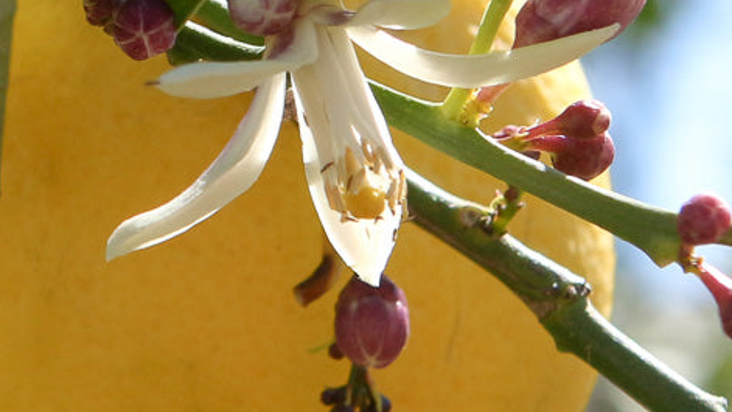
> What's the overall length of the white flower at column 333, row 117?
1.7 inches
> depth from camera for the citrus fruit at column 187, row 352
10.0 inches
